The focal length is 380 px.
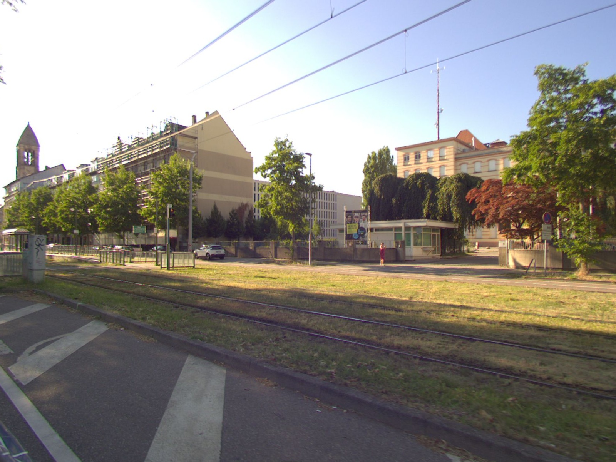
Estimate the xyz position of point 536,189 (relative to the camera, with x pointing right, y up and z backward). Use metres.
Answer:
(13.16, 2.31, -22.71)

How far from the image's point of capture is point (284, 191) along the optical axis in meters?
29.6

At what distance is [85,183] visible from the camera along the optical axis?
64.1 m

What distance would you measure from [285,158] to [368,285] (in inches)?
726

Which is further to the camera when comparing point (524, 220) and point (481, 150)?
point (481, 150)

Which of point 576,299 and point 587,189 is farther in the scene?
point 587,189

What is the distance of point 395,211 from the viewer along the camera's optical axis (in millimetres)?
37685

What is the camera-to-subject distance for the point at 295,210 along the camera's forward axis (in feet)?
106

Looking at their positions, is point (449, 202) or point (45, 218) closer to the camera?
point (449, 202)

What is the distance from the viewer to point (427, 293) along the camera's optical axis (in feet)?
40.1

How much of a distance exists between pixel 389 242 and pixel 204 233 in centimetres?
2893

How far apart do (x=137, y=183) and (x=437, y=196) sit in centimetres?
4695

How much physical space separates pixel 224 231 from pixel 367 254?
29678 mm

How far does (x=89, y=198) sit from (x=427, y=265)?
4697 cm

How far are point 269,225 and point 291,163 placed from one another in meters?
33.6

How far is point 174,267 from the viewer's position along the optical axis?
22034 millimetres

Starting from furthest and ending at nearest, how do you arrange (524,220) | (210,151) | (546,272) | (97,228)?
(97,228), (210,151), (524,220), (546,272)

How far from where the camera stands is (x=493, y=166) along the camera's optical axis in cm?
7342

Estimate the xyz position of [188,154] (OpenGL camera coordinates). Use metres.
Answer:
(-17.31, 10.70, -54.71)

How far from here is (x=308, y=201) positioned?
99.9 ft

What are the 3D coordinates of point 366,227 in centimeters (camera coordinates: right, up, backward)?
(501, 27, -3348)

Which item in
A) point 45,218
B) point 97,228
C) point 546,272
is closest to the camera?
point 546,272

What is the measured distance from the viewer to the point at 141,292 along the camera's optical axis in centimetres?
1115
